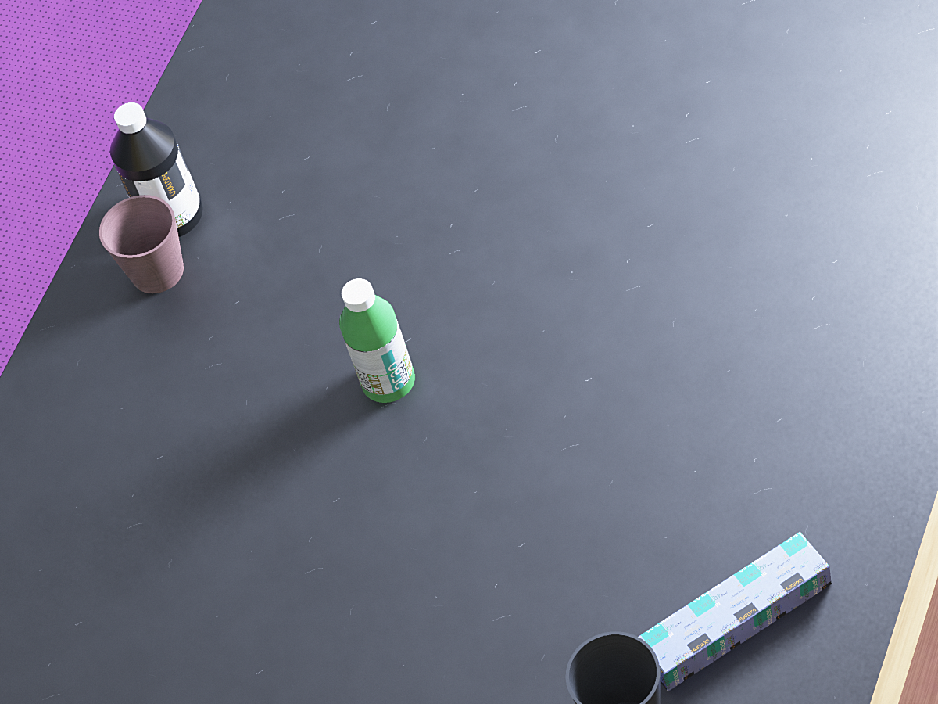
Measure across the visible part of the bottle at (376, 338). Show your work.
Real span ~ 5.4 cm
Opposite edges: (348, 349), (400, 331)
Span in the image = sqrt((400 - 348)**2 + (349 - 331)**2) = 55 px
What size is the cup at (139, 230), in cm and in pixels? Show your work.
Real span ~ 10.2 cm
Opposite edges: (118, 203), (178, 280)
Span in the image = sqrt((178 - 118)**2 + (280 - 203)**2) = 98 px
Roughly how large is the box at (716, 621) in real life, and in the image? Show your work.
Real span ~ 18.0 cm
Opposite edges: (658, 660), (819, 555)
Span in the image = sqrt((819 - 658)**2 + (660 - 555)**2) = 192 px
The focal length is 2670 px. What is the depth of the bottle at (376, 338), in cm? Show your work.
Distance = focal length * real span / span in the image = 2670 * 5.4 / 55 = 262.1 cm
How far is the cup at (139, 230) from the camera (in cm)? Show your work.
Distance = focal length * real span / span in the image = 2670 * 10.2 / 98 = 277.9 cm
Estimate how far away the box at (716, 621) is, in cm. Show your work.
Distance = focal length * real span / span in the image = 2670 * 18.0 / 192 = 250.3 cm
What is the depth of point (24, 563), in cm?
264.1
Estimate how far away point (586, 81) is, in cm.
286.9
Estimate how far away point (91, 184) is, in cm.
374.9
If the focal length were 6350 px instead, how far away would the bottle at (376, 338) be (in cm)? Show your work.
Distance = focal length * real span / span in the image = 6350 * 5.4 / 55 = 623.5 cm
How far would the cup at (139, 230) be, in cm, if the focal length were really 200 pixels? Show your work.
Distance = focal length * real span / span in the image = 200 * 10.2 / 98 = 20.8 cm
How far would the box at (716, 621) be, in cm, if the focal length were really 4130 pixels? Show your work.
Distance = focal length * real span / span in the image = 4130 * 18.0 / 192 = 387.2 cm
